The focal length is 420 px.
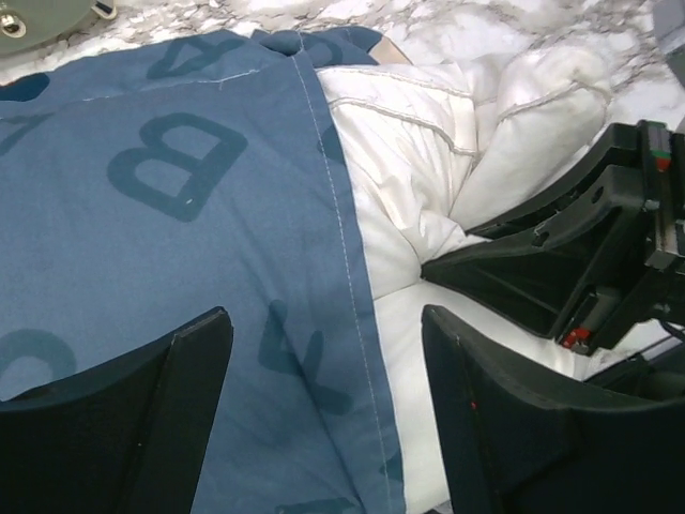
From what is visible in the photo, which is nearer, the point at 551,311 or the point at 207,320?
the point at 207,320

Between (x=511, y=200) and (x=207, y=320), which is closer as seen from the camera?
(x=207, y=320)

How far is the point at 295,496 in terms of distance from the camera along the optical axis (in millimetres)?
210

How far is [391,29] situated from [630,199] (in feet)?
1.346

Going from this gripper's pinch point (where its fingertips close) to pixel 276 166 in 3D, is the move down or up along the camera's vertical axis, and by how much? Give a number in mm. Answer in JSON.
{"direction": "up", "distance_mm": 62}

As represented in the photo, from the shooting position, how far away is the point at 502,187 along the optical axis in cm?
22.7

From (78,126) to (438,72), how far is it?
0.645ft

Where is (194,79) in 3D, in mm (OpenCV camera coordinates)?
(-84, -101, 230)

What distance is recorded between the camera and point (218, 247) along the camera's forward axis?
18.0cm

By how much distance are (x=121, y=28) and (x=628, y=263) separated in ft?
1.749

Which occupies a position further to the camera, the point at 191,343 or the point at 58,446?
the point at 191,343

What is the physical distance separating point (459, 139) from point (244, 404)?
184 millimetres

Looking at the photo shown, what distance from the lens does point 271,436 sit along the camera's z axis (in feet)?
0.644

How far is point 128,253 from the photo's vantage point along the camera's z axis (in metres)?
0.174

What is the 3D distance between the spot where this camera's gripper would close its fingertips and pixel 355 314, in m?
0.045

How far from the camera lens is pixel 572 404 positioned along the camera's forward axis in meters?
0.063

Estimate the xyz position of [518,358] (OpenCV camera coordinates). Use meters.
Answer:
(0.039, 0.022, 0.094)

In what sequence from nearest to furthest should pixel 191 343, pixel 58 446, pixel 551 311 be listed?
pixel 58 446 → pixel 191 343 → pixel 551 311

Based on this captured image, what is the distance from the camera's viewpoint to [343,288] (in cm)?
19.0

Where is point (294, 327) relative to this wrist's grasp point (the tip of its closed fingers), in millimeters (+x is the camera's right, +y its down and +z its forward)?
(-16, 10, 38)

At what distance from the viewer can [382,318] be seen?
221mm

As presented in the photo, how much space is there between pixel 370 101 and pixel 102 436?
19.9cm

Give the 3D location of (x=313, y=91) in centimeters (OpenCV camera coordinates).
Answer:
(-1.7, -8.7, 21.2)

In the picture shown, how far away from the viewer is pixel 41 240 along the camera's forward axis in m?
0.170

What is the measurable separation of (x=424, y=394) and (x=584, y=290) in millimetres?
92

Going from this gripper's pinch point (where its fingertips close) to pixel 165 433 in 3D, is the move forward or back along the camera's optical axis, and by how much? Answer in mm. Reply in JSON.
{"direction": "back", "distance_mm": 56}

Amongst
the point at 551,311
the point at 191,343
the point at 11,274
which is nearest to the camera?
the point at 191,343
